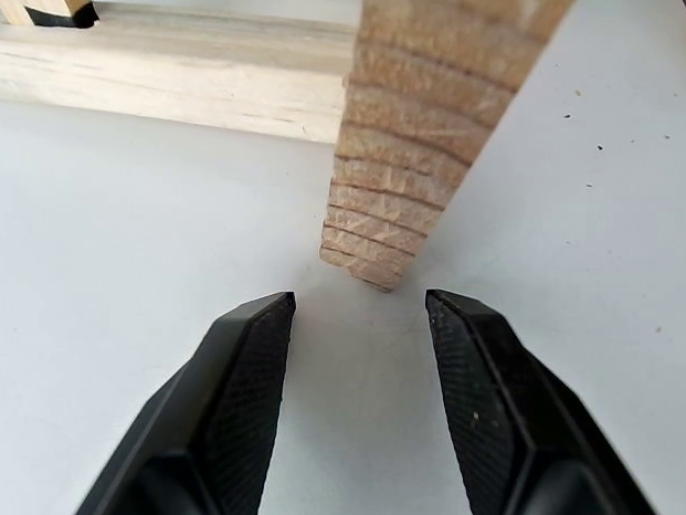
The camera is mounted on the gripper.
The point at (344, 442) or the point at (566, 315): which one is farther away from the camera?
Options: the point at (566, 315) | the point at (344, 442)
the point at (566, 315)

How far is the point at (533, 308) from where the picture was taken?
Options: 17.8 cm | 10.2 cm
10.2 cm

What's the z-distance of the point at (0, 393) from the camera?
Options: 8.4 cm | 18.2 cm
8.4 cm

